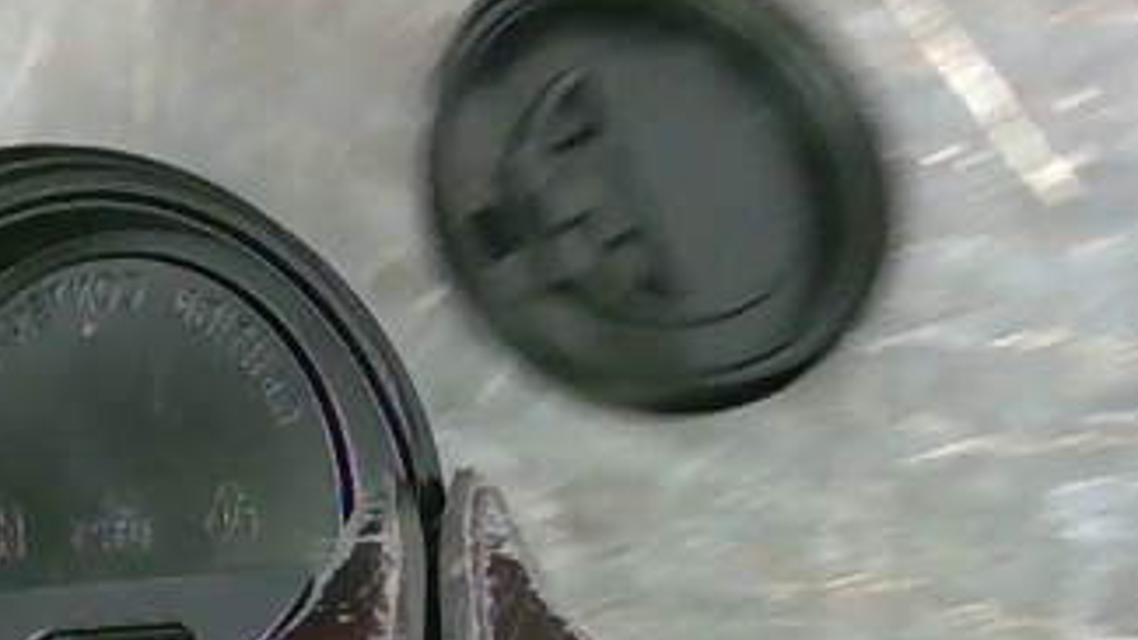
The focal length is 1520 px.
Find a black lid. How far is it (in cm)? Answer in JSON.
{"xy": [653, 134], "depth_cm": 29.6}
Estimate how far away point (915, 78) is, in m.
0.33
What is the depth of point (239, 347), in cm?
16.8
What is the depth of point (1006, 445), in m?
0.31
